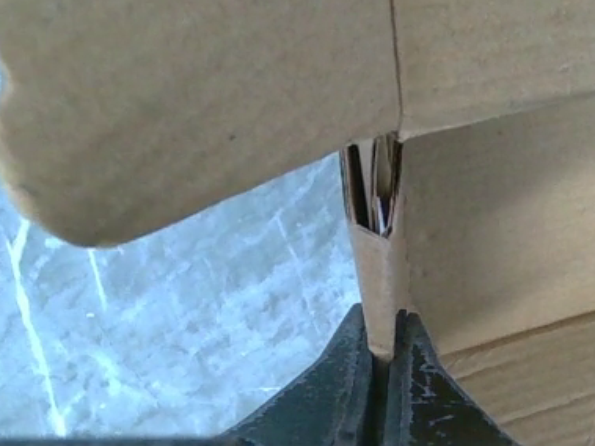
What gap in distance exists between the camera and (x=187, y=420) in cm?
28.2

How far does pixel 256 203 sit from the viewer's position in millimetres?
263

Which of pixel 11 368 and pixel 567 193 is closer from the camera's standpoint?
pixel 567 193

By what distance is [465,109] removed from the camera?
90 millimetres

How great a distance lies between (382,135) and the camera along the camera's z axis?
0.329 feet

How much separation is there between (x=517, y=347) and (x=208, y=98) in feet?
0.439

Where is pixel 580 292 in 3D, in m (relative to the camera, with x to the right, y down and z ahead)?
(0.079, 0.020, 0.180)

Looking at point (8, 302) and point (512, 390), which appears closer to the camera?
point (512, 390)

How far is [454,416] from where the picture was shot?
3.28 inches

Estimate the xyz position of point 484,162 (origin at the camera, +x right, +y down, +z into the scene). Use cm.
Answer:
(4.5, -1.4, 15.7)

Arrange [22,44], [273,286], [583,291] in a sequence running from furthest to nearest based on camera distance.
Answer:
[273,286], [583,291], [22,44]

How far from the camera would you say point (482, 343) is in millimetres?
187

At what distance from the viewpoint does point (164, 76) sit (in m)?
0.081

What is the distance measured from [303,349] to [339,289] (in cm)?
2.8

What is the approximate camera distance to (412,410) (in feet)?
0.283

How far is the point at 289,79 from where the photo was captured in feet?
0.275

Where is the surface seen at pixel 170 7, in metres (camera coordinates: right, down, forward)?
(-0.013, -0.024, 0.078)

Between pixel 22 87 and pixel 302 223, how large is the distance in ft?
0.607

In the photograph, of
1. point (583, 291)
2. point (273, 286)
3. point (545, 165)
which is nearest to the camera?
point (545, 165)

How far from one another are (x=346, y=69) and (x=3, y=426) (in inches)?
10.18

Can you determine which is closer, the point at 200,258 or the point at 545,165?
the point at 545,165

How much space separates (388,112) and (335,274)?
178 millimetres

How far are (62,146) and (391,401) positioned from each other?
52 millimetres
